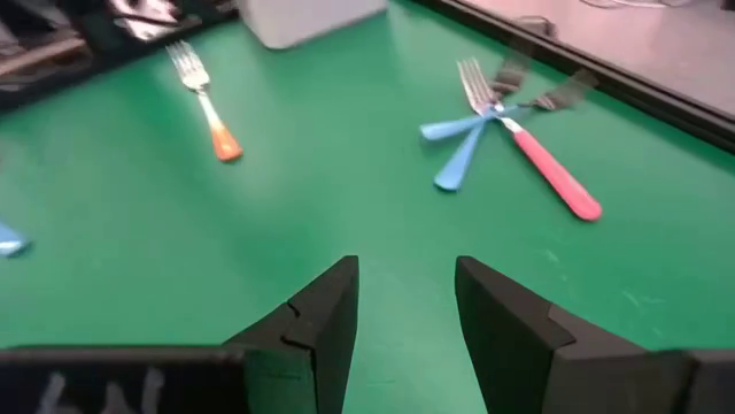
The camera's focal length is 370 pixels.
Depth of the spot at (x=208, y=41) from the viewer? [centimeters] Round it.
Maybe 50cm.
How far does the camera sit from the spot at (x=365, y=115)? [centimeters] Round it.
Maybe 38cm.
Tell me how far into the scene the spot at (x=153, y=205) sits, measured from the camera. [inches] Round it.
13in.
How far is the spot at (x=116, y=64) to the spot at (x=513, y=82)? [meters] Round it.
approx 0.49m
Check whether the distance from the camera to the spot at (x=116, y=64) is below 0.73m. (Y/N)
Y
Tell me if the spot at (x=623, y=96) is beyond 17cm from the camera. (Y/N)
Y
